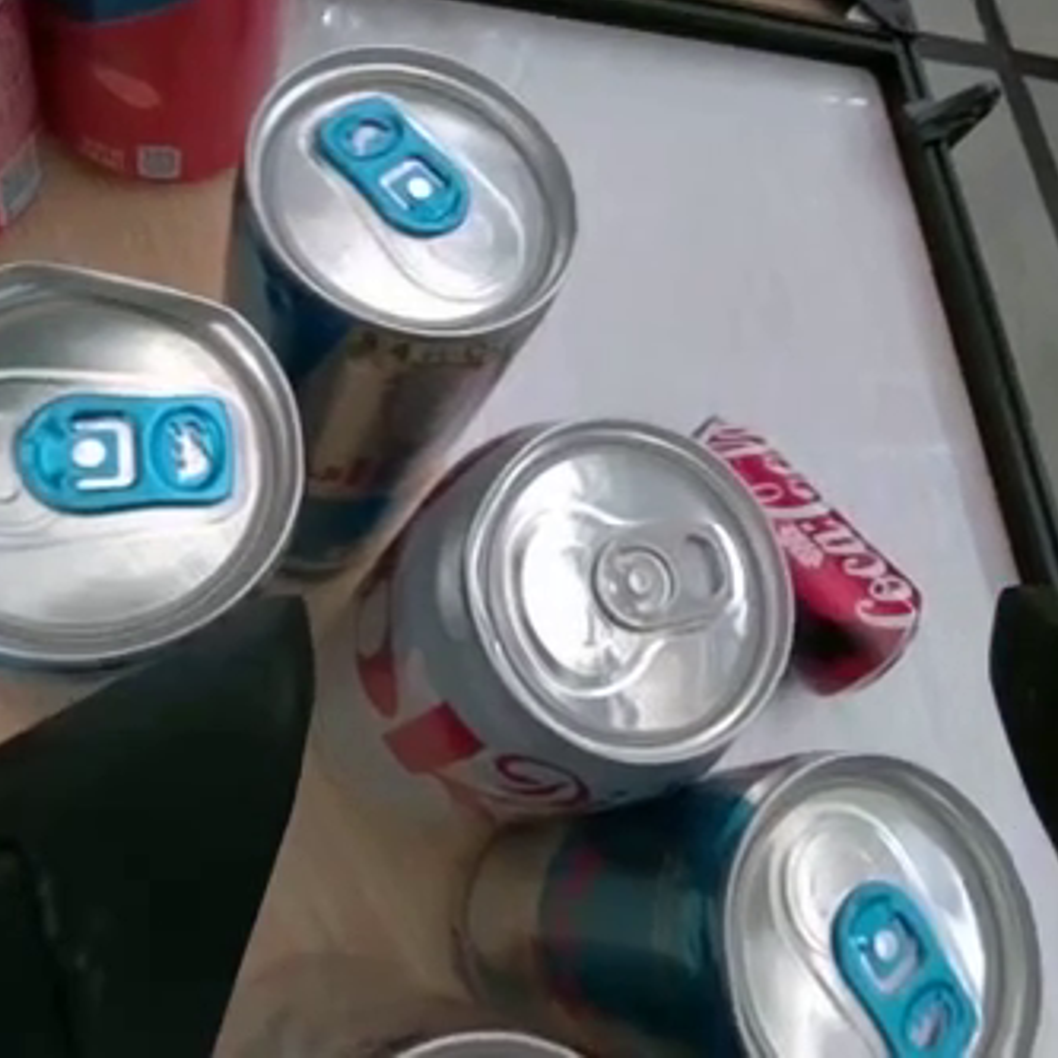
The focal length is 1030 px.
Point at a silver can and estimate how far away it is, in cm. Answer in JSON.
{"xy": [551, 659], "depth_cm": 14.9}
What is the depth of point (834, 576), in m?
0.420
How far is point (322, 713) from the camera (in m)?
0.247
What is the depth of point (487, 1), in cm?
55.0
